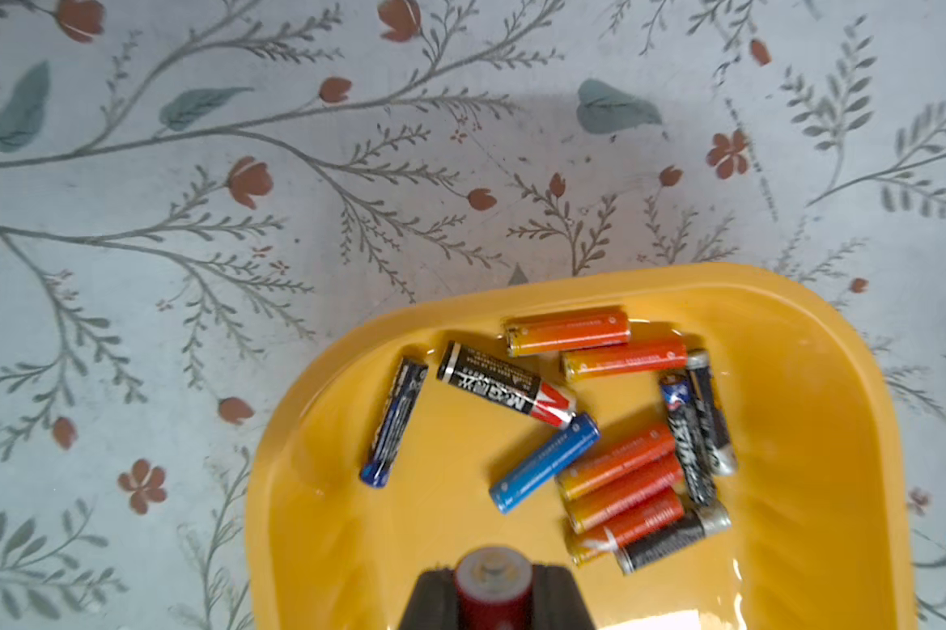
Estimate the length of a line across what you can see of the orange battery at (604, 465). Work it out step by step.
Real size ≈ 4.3 cm
Edge pixels: (560, 487), (672, 434)
Apparent size = √((672 − 560)² + (487 − 434)²) = 124 px
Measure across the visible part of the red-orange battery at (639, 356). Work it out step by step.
Real size ≈ 4.4 cm
Edge pixels: (562, 366), (686, 351)
Apparent size = √((686 − 562)² + (366 − 351)²) = 125 px
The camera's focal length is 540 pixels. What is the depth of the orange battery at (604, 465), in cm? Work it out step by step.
Depth = focal length × real size ÷ apparent size = 540 × 4.3 ÷ 124 = 18.7 cm
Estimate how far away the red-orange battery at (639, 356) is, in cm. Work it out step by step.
Depth = focal length × real size ÷ apparent size = 540 × 4.4 ÷ 125 = 19.0 cm
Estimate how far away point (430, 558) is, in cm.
19.1
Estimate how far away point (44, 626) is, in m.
0.189
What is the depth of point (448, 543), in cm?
19.1
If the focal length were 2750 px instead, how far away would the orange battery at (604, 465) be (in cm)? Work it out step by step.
Depth = focal length × real size ÷ apparent size = 2750 × 4.3 ÷ 124 = 95.4 cm
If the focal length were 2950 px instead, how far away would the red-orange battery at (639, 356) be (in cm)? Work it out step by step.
Depth = focal length × real size ÷ apparent size = 2950 × 4.4 ÷ 125 = 103.8 cm
